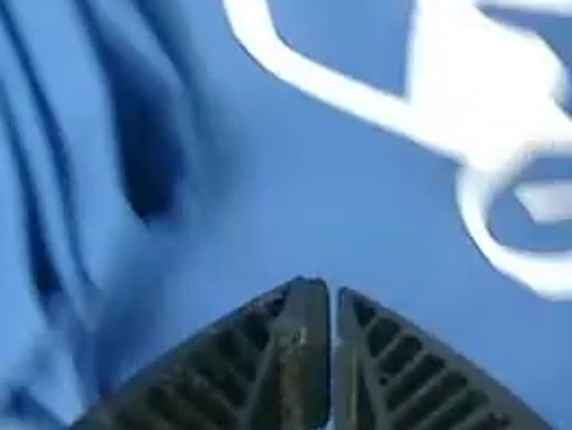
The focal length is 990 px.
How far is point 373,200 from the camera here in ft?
0.53

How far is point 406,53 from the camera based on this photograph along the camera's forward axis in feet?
0.51

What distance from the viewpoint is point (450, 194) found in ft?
0.53

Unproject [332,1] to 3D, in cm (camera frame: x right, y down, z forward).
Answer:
(0.7, -3.2, 14.9)

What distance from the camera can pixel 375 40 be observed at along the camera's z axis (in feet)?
0.50

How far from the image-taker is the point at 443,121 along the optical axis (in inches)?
6.23

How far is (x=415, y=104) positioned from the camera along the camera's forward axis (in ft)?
0.52

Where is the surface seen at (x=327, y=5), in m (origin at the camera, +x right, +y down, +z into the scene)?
(0.006, -0.032, 0.149)

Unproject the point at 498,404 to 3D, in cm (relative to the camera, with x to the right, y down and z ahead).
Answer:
(2.3, 2.0, 10.6)

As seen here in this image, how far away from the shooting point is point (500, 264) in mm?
165

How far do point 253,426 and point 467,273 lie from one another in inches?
2.66

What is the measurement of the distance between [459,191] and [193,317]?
0.05 m

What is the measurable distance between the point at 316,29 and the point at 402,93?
1.7cm

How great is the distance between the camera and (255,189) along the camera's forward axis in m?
0.16

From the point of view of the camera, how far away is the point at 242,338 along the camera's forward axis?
0.12 m
